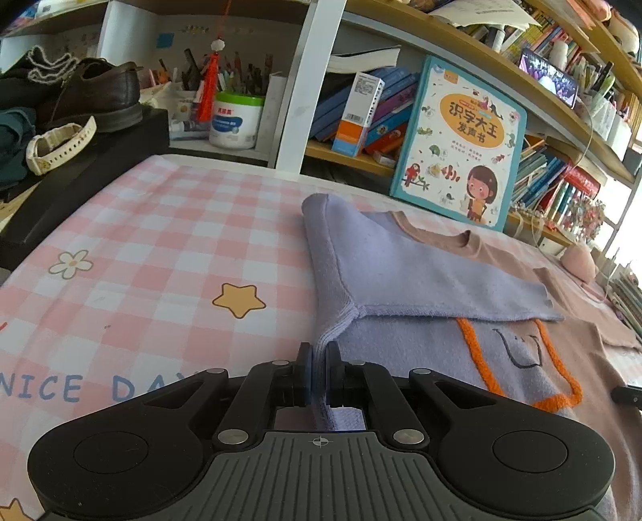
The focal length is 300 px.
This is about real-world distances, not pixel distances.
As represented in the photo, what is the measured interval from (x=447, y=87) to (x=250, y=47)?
1.506 ft

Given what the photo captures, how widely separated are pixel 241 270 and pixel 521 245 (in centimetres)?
55.4

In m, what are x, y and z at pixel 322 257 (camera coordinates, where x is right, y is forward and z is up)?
(0.000, 0.243, 0.016)

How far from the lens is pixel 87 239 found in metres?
0.199

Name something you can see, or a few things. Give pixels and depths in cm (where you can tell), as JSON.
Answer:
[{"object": "shoe", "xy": [100, 96], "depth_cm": 25.5}, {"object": "pale watch", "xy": [60, 146]}]

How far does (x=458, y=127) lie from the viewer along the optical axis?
17.71 inches

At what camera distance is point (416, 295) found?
9.18 inches

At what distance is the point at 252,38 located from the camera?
533 mm

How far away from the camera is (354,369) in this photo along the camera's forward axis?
0.101 meters

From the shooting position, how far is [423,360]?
18.7 centimetres

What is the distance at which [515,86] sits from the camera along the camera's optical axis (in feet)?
1.477

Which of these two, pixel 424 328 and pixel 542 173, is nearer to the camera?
pixel 424 328

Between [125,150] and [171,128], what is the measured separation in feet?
0.701

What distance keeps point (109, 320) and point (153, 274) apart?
0.173 feet

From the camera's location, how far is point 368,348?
183 mm

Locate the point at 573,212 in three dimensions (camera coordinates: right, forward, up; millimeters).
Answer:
(691, 594, 176)

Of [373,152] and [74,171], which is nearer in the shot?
[74,171]

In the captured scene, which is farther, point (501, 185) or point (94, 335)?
point (501, 185)
